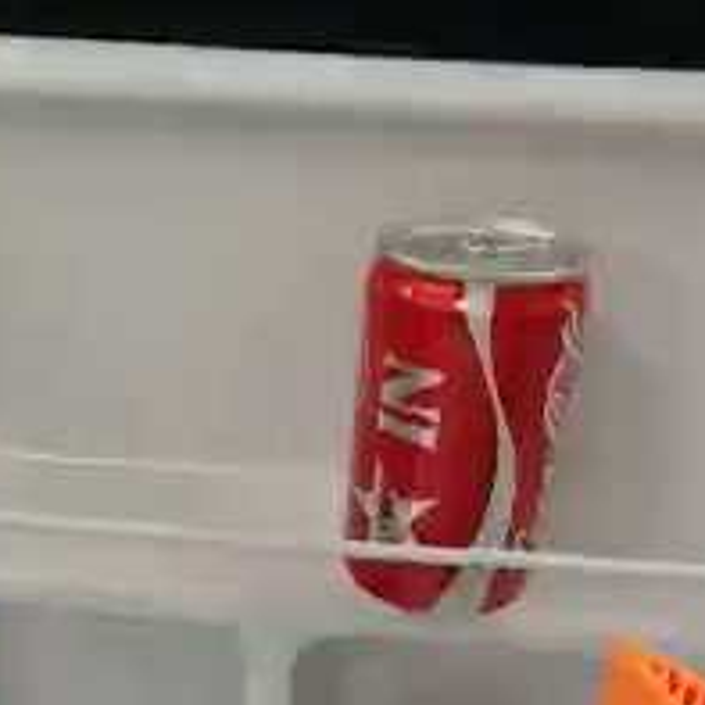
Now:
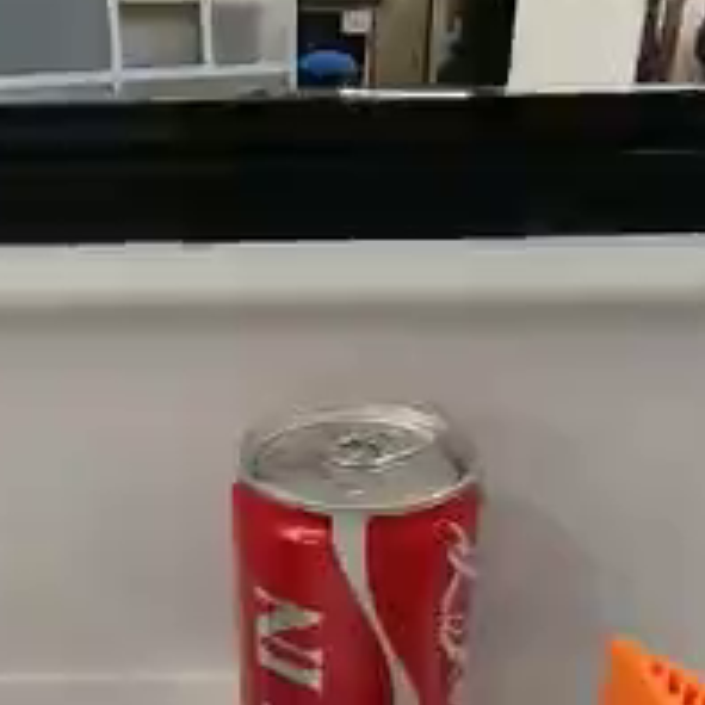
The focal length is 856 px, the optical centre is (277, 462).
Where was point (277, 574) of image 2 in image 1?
[406, 338]
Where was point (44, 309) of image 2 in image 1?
[208, 108]
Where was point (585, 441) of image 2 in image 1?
[680, 273]
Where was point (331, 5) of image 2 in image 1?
out of view
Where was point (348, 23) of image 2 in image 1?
out of view
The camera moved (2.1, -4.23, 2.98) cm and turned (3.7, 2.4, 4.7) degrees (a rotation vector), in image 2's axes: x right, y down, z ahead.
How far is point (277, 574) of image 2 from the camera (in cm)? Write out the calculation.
In image 1: (406, 338)
Lens distortion: small
Without the rotation = (406, 338) rotated by (-3.7, -2.4, -4.7) degrees = (361, 386)
Disparity in y = 386 - 574 = -188 px
Pixels from centre = 386 - 462 = -76 px
Depth = (focal length * move down - pixels from centre * move ahead) / disparity = (856 * (-4.23) - (-76) * 2.98) / (-188) = (-3620.88 - (-226.48)) / (-188) = -3394.4 / (-188) = 18.1 cm
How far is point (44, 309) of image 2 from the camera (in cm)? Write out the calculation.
In image 1: (208, 108)
Lens distortion: small
Without the rotation = (208, 108) rotated by (-3.7, -2.4, -4.7) degrees = (148, 178)
Disparity in y = 178 - 309 = -131 px
Pixels from centre = 178 - 462 = -284 px
Depth = (focal length * move down - pixels from centre * move ahead) / disparity = (856 * (-4.23) - (-284) * 2.98) / (-131) = (-3620.88 - (-846.32)) / (-131) = -2774.56 / (-131) = 21.2 cm
